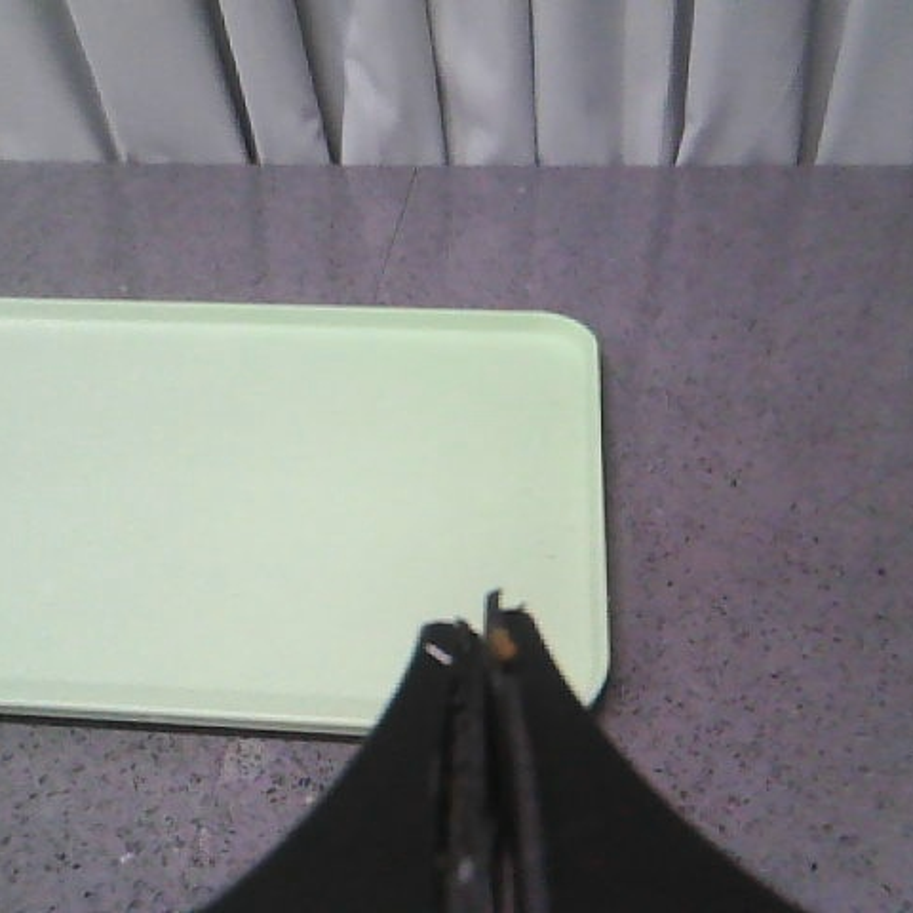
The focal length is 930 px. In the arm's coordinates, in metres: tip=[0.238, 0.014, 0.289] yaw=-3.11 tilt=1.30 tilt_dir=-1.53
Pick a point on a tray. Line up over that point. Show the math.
Tray: at (198, 514)
Going straight down, the gripper lands: below the picture
Gap right in the picture ≈ -0.127 m
Gap up in the picture ≈ 0.229 m
Picture right, in the arm's axes = (cos(yaw), sin(yaw)) = (cos(-3.11), sin(-3.11)) = (-1.000, -0.032)
Picture up, in the arm's axes = (-sin(yaw), cos(yaw)) = (0.032, -1.000)
Move = gap right × picture right + gap up × picture up = -0.127 × (-1.000, -0.032) + 0.229 × (0.032, -1.000) = (0.134, -0.225) m
Goal = tip + move = (0.238, 0.014) + (0.134, -0.225) = (0.372, -0.211) m
Length of the move = √(0.134² + (-0.225)²) = 0.262 m
Already lined up (within 0.02 m)? 0.262 ≥ 0.02, so no
